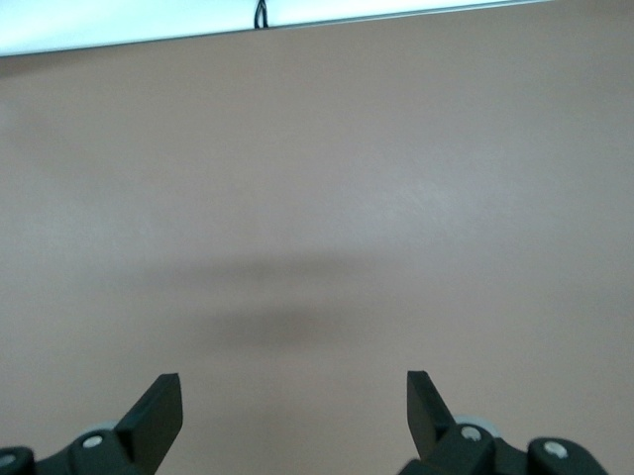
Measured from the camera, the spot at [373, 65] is 19.5 inches away.
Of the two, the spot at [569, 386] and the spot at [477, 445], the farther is the spot at [569, 386].
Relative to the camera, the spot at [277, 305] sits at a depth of 20.4 inches.
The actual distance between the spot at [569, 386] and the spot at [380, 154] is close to 14.9 inches.
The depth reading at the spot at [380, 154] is 19.6 inches.
